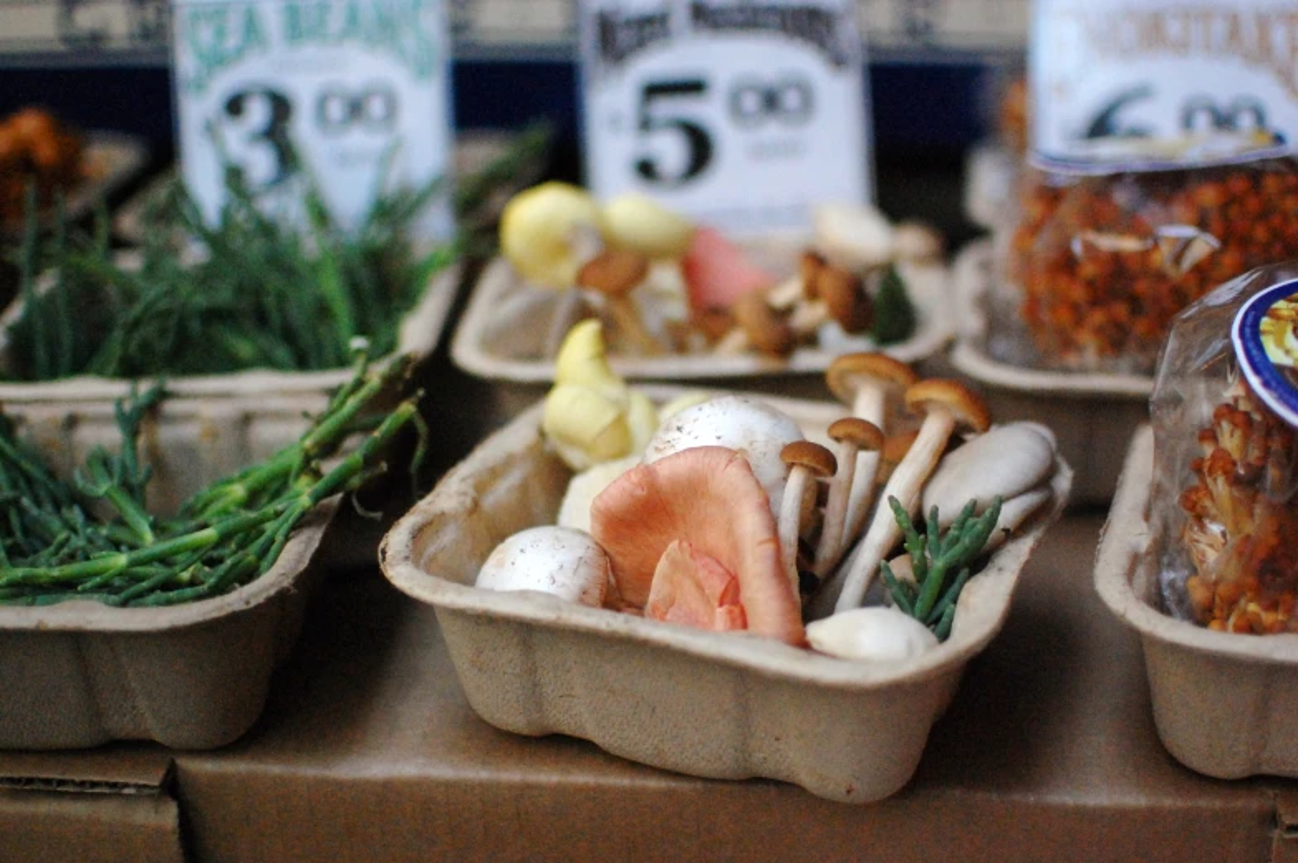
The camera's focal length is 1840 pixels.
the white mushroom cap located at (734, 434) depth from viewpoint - 591 mm
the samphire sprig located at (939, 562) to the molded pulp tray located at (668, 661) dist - 88 mm
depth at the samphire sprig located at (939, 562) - 555 mm
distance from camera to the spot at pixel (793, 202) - 864 mm
